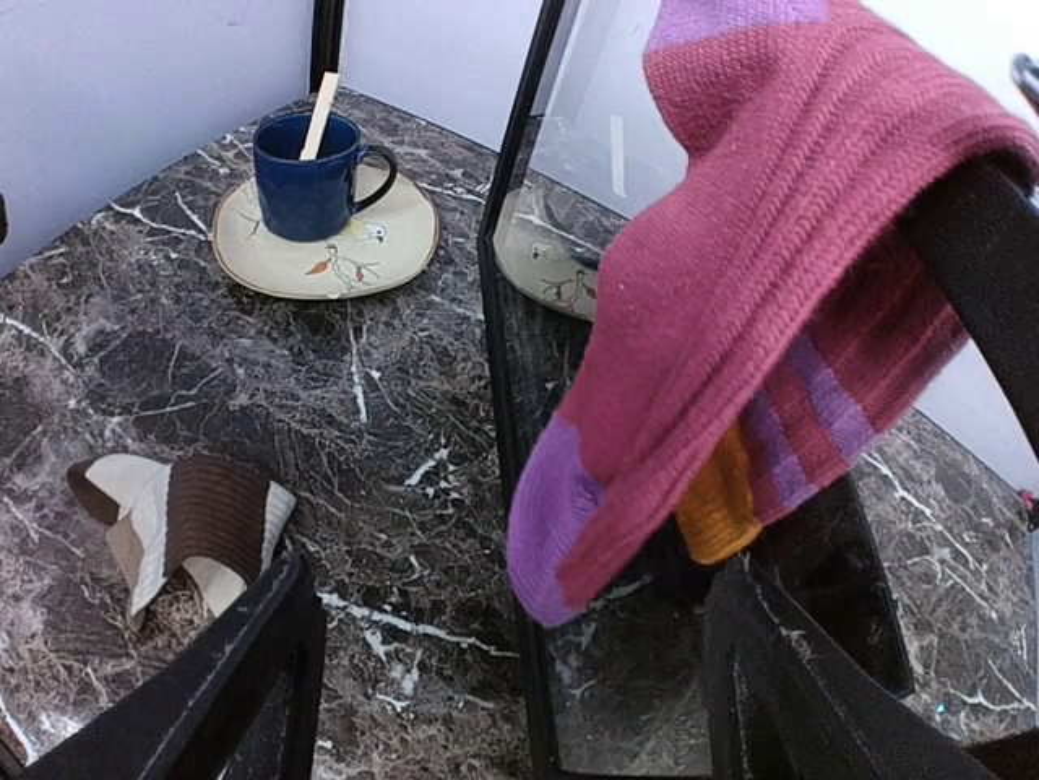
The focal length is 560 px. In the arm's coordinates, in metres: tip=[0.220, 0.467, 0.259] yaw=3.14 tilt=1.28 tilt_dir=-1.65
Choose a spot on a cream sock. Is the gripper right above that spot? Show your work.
Cream sock: at (182, 520)
Where the gripper would land: (396, 710)
Error right in the picture ≈ -0.120 m
Error up in the picture ≈ 0.070 m
Picture right, in the arm's axes = (cos(yaw), sin(yaw)) = (cos(3.14), sin(3.14)) = (-1.000, 0.002)
Picture up, in the arm's axes = (-sin(yaw), cos(yaw)) = (-0.002, -1.000)
Move = error right × picture right + error up × picture up = -0.120 × (-1.000, 0.002) + 0.070 × (-0.002, -1.000) = (0.120, -0.070) m
Goal = tip + move = (0.220, 0.467) + (0.120, -0.070) = (0.340, 0.397) m
Length of the move = √(0.120² + (-0.070)²) = 0.139 m
Lined up (within 0.02 m)? 0.139 ≥ 0.02, so no
